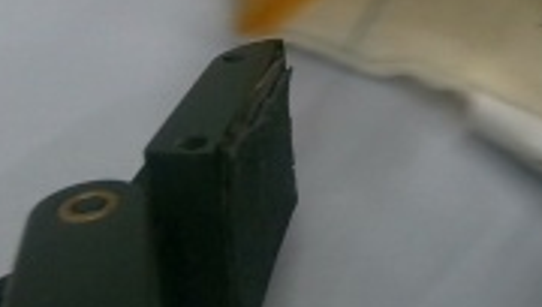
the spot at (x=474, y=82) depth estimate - 11.7 cm
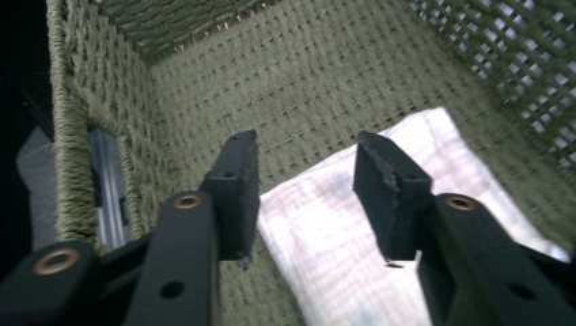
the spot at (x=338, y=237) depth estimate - 18.2 cm
